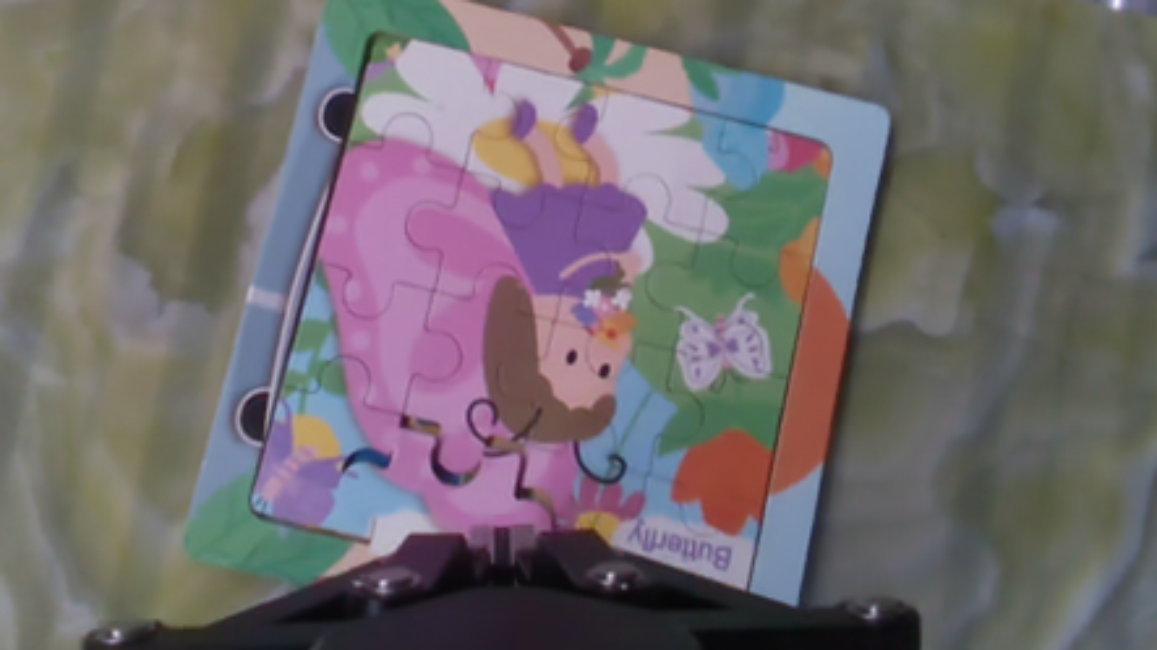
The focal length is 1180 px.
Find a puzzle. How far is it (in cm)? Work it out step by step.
Pixel: (544, 358)
Edge pixels: (297, 261), (838, 366)
Size in the image = √((838 − 297)² + (366 − 261)²) = 551 px
Real size ≈ 13.8 cm
Depth = focal length × real size / size in the image = 1180 × 13.8 / 551 = 29.6 cm
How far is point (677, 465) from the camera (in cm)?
29.2
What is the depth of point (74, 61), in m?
0.29
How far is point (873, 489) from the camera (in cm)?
30.1
